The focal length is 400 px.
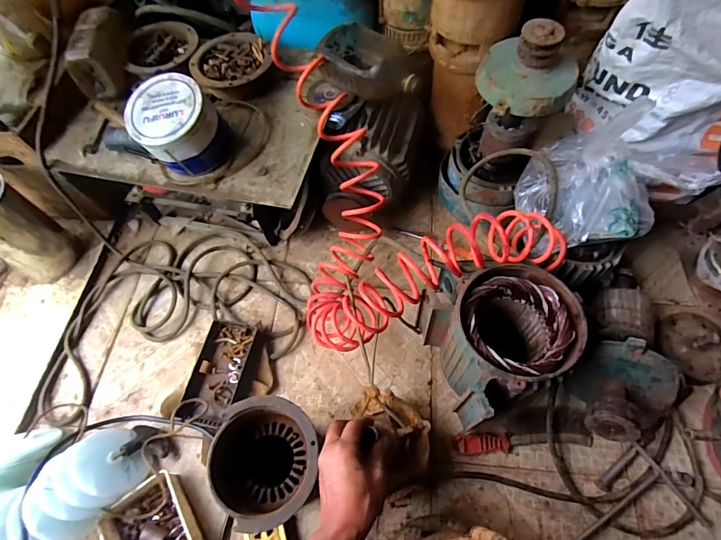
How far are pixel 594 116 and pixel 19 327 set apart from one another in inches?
46.15

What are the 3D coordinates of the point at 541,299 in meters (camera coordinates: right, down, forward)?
(0.259, 0.042, 0.577)

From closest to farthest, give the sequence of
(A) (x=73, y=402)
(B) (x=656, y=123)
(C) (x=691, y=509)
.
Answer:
(C) (x=691, y=509)
(B) (x=656, y=123)
(A) (x=73, y=402)

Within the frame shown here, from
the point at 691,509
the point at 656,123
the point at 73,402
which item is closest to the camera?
the point at 691,509

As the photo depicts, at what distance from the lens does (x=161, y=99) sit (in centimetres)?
60.3

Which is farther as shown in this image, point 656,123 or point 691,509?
point 656,123

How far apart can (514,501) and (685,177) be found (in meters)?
0.56

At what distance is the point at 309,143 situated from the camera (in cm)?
68.6

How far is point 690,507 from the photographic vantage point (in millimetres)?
593

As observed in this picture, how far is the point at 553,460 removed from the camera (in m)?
0.62

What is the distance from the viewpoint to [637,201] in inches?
24.66

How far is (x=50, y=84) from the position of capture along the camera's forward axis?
2.265 feet

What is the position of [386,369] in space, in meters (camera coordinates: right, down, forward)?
(0.047, 0.180, 0.725)

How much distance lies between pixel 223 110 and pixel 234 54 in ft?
0.40

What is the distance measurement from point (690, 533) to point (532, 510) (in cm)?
22.3

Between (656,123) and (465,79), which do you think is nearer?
(656,123)

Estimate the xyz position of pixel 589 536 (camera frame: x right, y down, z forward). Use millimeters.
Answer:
(335, 390, 588)

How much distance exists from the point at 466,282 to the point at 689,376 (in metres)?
0.43

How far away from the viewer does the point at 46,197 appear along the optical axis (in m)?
0.83

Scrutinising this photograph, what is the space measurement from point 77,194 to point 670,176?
1061mm

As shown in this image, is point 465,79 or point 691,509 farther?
point 465,79

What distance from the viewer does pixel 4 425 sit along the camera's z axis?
0.70m

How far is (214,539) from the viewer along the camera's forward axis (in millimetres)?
610
